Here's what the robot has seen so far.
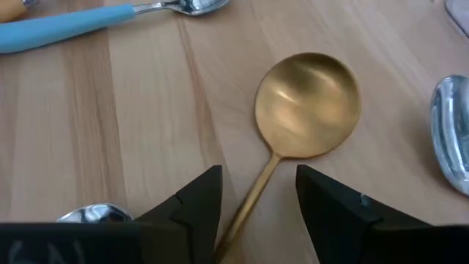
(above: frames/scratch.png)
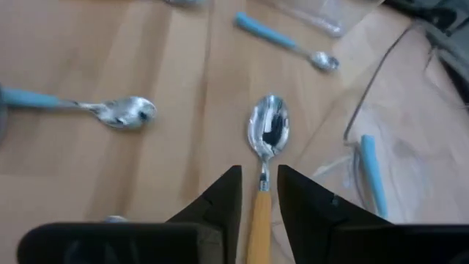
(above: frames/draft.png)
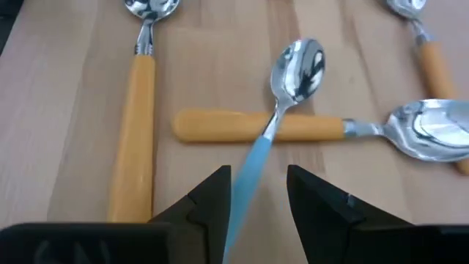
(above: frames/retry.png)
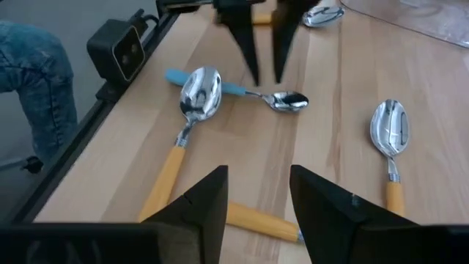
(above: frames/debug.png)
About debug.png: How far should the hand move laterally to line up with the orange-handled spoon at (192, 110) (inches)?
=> 2.2 in to the left
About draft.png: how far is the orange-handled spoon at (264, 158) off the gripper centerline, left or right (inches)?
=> 0.6 in to the right
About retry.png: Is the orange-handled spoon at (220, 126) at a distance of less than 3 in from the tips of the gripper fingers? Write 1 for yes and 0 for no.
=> 1
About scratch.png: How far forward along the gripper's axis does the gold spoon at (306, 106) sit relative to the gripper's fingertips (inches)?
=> 0.8 in
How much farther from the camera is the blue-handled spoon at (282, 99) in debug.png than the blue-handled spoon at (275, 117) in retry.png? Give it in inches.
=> 4.4 in
